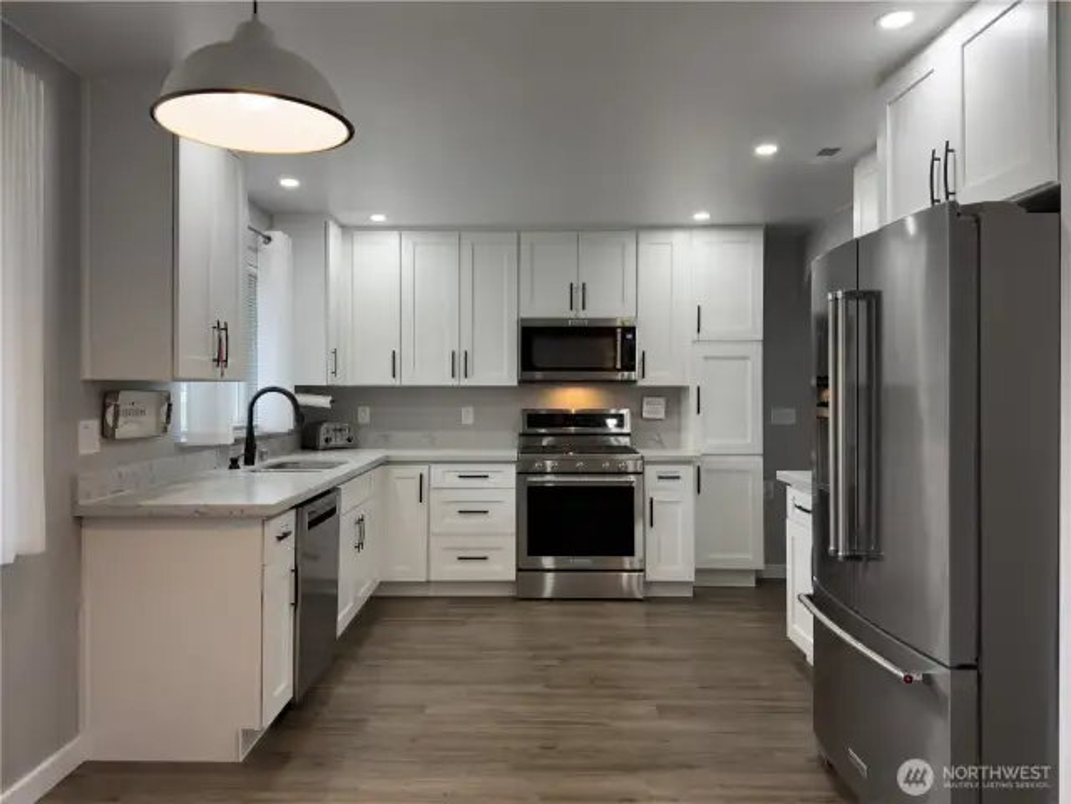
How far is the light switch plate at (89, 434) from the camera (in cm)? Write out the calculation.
Opposite edges: (88, 419), (90, 454)
Real size ~ 12.8 cm
Apparent size = sqrt((90 - 88)**2 + (454 - 419)**2) = 35 px
Focal length ~ 720 px
Depth = focal length * real size / apparent size = 720 * 12.8 / 35 = 263.3 cm
